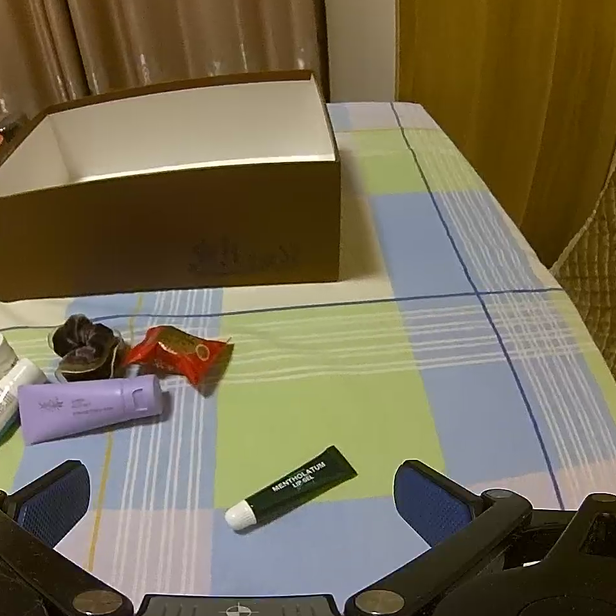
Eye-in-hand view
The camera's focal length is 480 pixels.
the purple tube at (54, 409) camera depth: 325 mm
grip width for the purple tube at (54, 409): 34 mm
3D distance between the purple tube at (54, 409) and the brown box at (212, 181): 202 mm
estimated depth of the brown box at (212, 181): 340 mm
